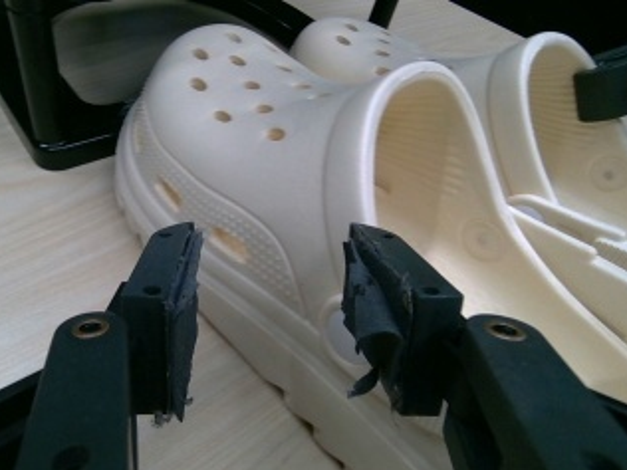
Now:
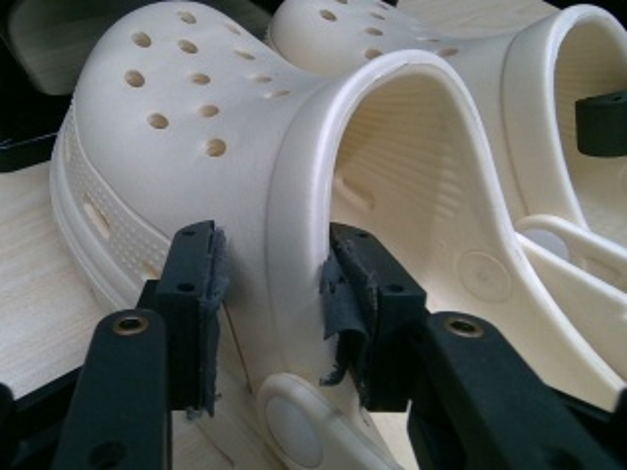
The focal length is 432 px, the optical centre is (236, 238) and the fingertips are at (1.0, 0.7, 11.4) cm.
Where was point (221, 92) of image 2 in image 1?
[271, 95]
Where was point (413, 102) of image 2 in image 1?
[424, 103]
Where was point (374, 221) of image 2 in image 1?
[389, 203]
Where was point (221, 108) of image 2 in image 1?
[274, 106]
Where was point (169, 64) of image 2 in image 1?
[225, 73]
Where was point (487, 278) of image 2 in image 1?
[485, 242]
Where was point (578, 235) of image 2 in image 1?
[551, 207]
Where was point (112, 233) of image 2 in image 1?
[183, 206]
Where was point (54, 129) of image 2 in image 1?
[109, 131]
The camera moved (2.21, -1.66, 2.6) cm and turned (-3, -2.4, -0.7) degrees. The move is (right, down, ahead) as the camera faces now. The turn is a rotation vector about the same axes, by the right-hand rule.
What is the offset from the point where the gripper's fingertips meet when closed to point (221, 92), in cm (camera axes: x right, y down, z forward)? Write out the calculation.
In image 1: (271, 95)
Lens distortion: small
With the camera's turn undone = (271, 95) rotated by (3, 2.4, 0.7) degrees = (292, 69)
Disparity in x = 292 − 221 = 71 px
Pixels from centre = 292 − 236 = 56 px
Depth = (focal length × move right − pixels from centre × move ahead) / disparity = (432 × 2.21 − 56 × 2.6) / 71 = (954.72 − 145.6) / 71 = 809.12 / 71 = 11.4 cm
Right of the camera = (x − centre x) × depth / focal length = (221 − 236) × 11.4 / 432 = -0.4 cm
Down from the camera = (y − centre y) × depth / focal length = (92 − 238) × 11.4 / 432 = -3.9 cm
Offset = (right, down, depth) − fingertips = (-0.4, -3.9, 11.4) − (1.0, 0.7, 11.4) = (-1.4, -4.6, 0.0) cm
If I closed now, would that point be between the fingertips? no
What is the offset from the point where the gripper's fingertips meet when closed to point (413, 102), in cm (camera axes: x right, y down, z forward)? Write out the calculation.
In image 1: (424, 103)
Lens distortion: small
With the camera's turn undone = (424, 103) rotated by (3, 2.4, 0.7) degrees = (451, 77)
Disparity in x = 451 − 413 = 38 px
Pixels from centre = 451 − 236 = 215 px
Depth = (focal length × move right − pixels from centre × move ahead) / disparity = (432 × 2.21 − 215 × 2.6) / 38 = (954.72 − 559) / 38 = 395.72 / 38 = 10.4 cm
Right of the camera = (x − centre x) × depth / focal length = (413 − 236) × 10.4 / 432 = 4.3 cm
Down from the camera = (y − centre y) × depth / focal length = (102 − 238) × 10.4 / 432 = -3.3 cm
Offset = (right, down, depth) − fingertips = (4.3, -3.3, 10.4) − (1.0, 0.7, 11.4) = (3.3, -4.0, -1.0) cm
If I closed now, would that point be between the fingertips? no
